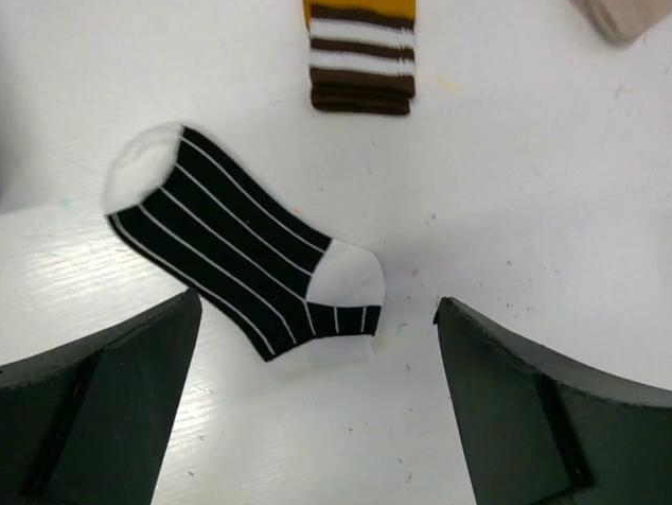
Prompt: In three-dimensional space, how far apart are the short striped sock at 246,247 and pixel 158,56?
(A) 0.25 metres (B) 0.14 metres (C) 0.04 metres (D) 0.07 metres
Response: B

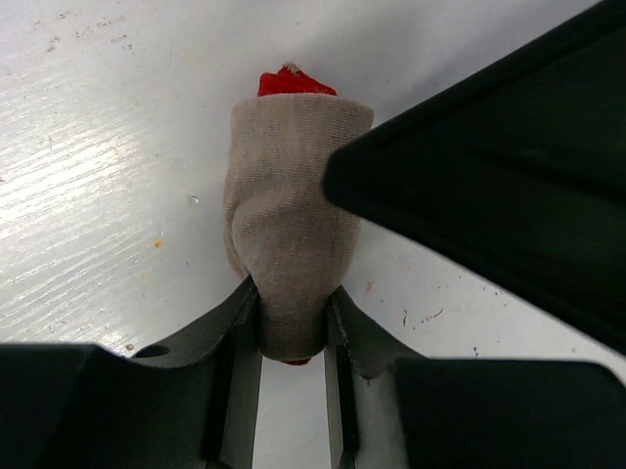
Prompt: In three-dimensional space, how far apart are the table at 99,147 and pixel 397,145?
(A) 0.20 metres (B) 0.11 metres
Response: B

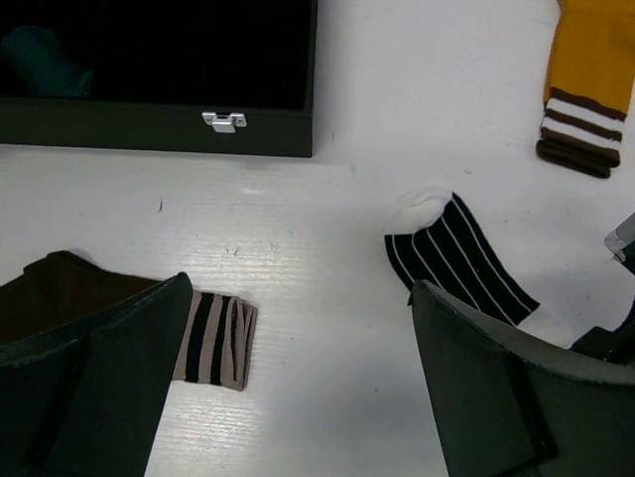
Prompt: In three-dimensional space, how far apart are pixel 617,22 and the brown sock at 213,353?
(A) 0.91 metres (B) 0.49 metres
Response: B

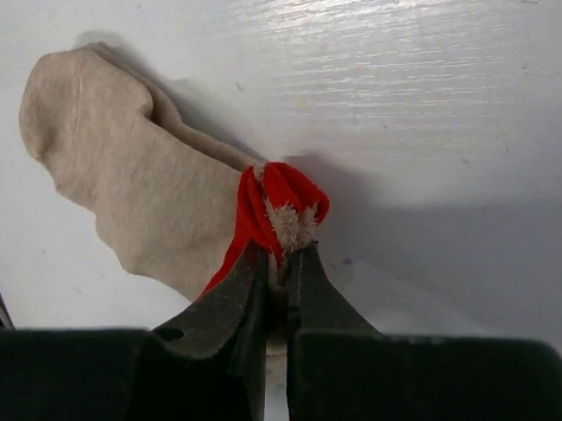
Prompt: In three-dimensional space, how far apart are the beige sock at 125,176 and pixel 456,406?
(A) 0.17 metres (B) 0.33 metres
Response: A

